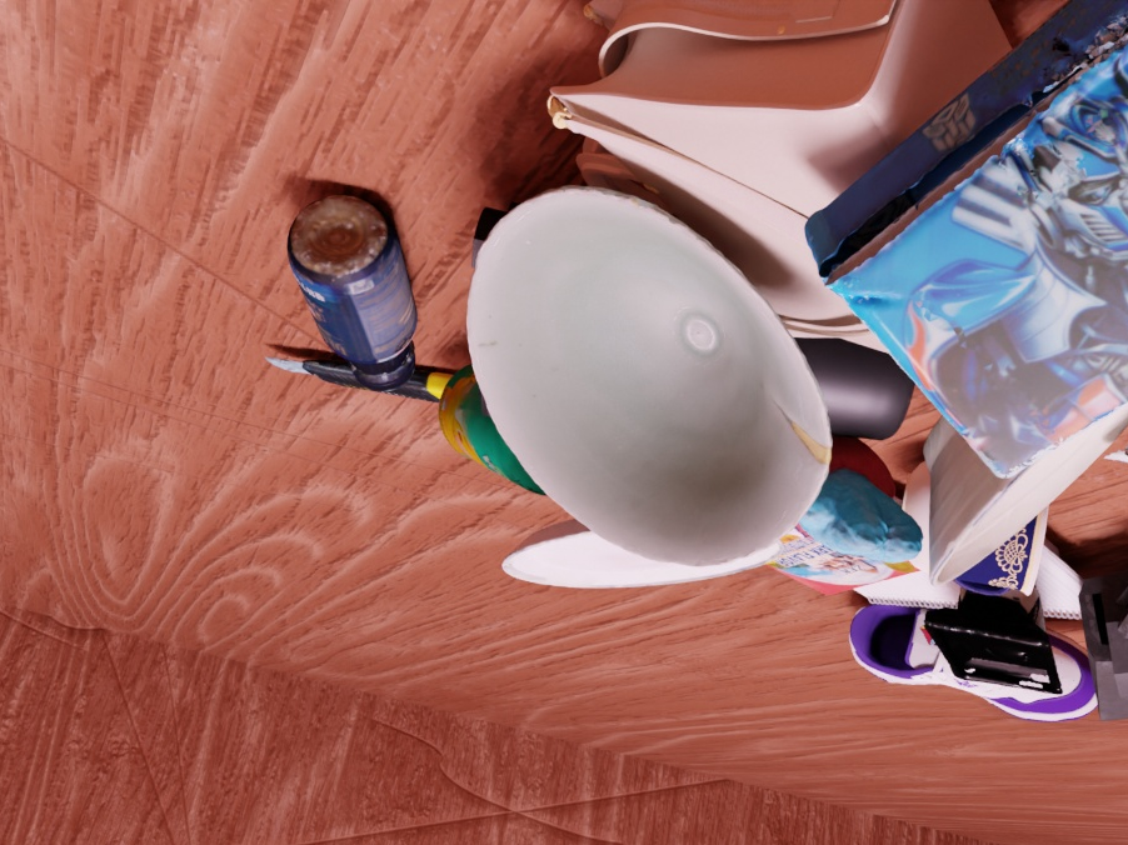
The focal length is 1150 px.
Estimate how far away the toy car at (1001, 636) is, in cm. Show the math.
Edges: (923, 627), (1052, 648)
True size ≈ 10.2 cm
Apparent size = √((1052 − 923)² + (648 − 627)²) = 131 px
Distance from the camera = focal length × true size ÷ apparent size = 1150 × 10.2 ÷ 131 = 89.5 cm
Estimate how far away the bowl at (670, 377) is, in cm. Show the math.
Edges: (494, 225), (795, 526)
True size ≈ 18.2 cm
Apparent size = √((795 − 494)² + (526 − 225)²) = 426 px
Distance from the camera = focal length × true size ÷ apparent size = 1150 × 18.2 ÷ 426 = 49.1 cm
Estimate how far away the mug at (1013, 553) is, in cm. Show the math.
Edges: (904, 501), (1042, 557)
True size ≈ 10.0 cm
Apparent size = √((1042 − 904)² + (557 − 501)²) = 149 px
Distance from the camera = focal length × true size ÷ apparent size = 1150 × 10.0 ÷ 149 = 77.2 cm
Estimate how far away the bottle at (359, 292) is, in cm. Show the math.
Edges: (318, 199), (401, 386)
True size ≈ 11.5 cm
Apparent size = √((401 − 318)² + (386 − 199)²) = 205 px
Distance from the camera = focal length × true size ÷ apparent size = 1150 × 11.5 ÷ 205 = 64.5 cm
